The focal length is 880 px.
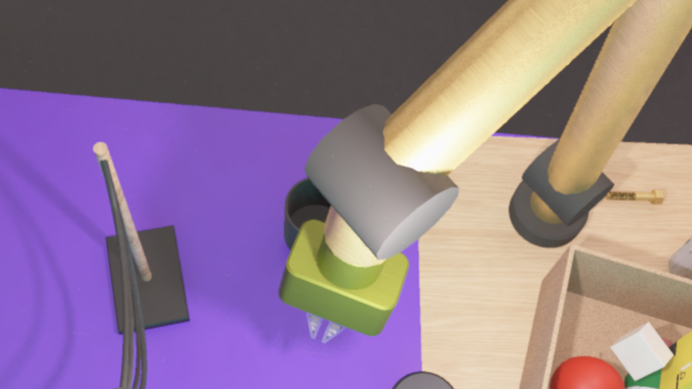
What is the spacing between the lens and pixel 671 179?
1.200 m

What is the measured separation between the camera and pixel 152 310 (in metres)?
1.050

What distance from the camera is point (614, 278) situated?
104.5cm

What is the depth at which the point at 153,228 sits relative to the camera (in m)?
1.113

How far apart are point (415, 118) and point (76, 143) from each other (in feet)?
2.302

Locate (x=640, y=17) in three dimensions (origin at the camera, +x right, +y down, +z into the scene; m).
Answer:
(0.231, -0.139, 0.700)

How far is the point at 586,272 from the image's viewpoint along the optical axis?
3.452 feet

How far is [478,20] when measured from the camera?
6.934ft

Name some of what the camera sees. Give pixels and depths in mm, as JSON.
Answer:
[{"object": "block", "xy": [642, 351], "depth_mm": 982}]

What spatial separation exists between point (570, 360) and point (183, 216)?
0.506 m

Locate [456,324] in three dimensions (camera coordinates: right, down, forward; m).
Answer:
(0.137, 0.160, 1.086)

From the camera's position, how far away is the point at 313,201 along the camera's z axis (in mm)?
1130

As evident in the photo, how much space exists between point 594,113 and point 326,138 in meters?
0.363

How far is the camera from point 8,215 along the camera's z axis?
1.105 m
